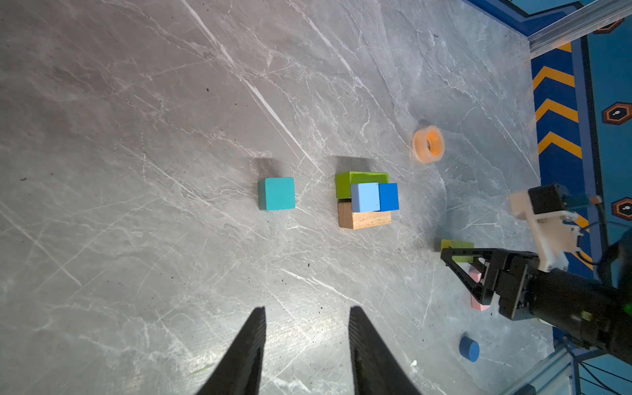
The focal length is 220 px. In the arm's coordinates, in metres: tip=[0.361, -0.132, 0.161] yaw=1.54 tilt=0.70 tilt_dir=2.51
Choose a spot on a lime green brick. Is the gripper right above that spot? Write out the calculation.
Lime green brick: pixel (446, 243)
Going straight down, the gripper lands at: (243, 260)
Offset right in the image ≈ 0.301 m
Offset up in the image ≈ 0.002 m
Image right, in the arm's axes = (cos(yaw), sin(yaw)) = (cos(1.54), sin(1.54)) = (0.031, 1.000)
Image up, in the arm's axes = (-sin(yaw), cos(yaw)) = (-1.000, 0.031)
Move = offset right × image right + offset up × image up = 0.301 × (0.031, 1.000) + 0.002 × (-1.000, 0.031) = (0.007, 0.301) m
New position = tip + move = (0.361, -0.132) + (0.007, 0.301) = (0.368, 0.169) m
Length of the move = √(0.007² + 0.301²) = 0.301 m
Lined up (within 0.02 m)? 0.301 ≥ 0.02, so no
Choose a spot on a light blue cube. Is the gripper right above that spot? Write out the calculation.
Light blue cube: pixel (365, 192)
Going straight down, the gripper lands at: (243, 260)
Offset right in the image ≈ 0.121 m
Offset up in the image ≈ 0.066 m
Image right, in the arm's axes = (cos(yaw), sin(yaw)) = (cos(1.54), sin(1.54)) = (0.031, 1.000)
Image up, in the arm's axes = (-sin(yaw), cos(yaw)) = (-1.000, 0.031)
Move = offset right × image right + offset up × image up = 0.121 × (0.031, 1.000) + 0.066 × (-1.000, 0.031) = (-0.062, 0.123) m
New position = tip + move = (0.361, -0.132) + (-0.062, 0.123) = (0.299, -0.009) m
Length of the move = √((-0.062)² + 0.123²) = 0.138 m
Lined up (within 0.02 m)? 0.138 ≥ 0.02, so no
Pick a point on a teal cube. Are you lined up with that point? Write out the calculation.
Teal cube: pixel (277, 198)
Going straight down, the gripper lands at: (243, 260)
Offset right in the image ≈ 0.025 m
Offset up in the image ≈ 0.058 m
Image right, in the arm's axes = (cos(yaw), sin(yaw)) = (cos(1.54), sin(1.54)) = (0.031, 1.000)
Image up, in the arm's axes = (-sin(yaw), cos(yaw)) = (-1.000, 0.031)
Move = offset right × image right + offset up × image up = 0.025 × (0.031, 1.000) + 0.058 × (-1.000, 0.031) = (-0.057, 0.027) m
New position = tip + move = (0.361, -0.132) + (-0.057, 0.027) = (0.304, -0.105) m
Length of the move = √((-0.057)² + 0.027²) = 0.063 m
Lined up (within 0.02 m)? 0.063 ≥ 0.02, so no
